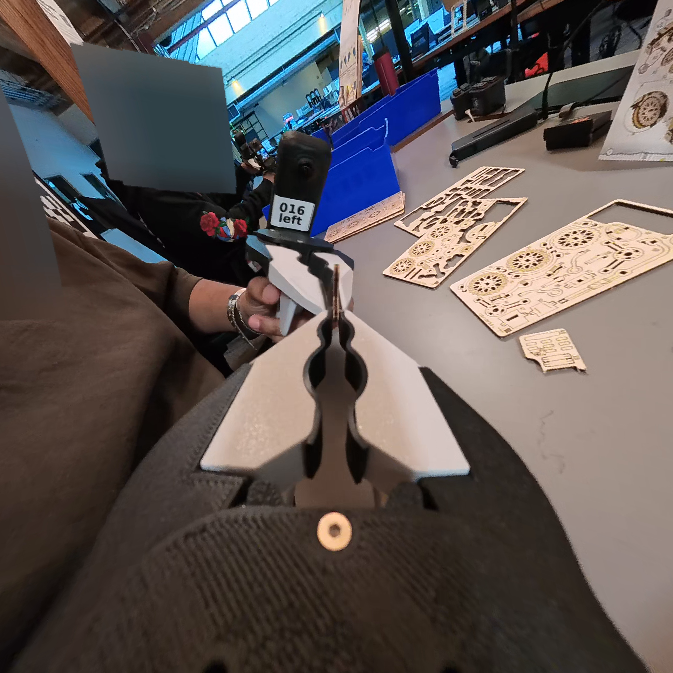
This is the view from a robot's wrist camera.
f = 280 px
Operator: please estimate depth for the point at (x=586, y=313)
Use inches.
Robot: Its depth is about 8.0 inches.
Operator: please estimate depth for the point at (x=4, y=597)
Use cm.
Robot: It's 13.1 centimeters away.
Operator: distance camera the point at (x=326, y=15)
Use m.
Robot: It's about 4.838 meters away.
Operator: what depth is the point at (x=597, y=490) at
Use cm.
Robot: Roughly 13.8 centimeters.
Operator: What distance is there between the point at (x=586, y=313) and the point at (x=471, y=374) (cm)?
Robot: 9.1 centimeters or so.
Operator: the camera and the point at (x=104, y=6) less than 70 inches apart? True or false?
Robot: false
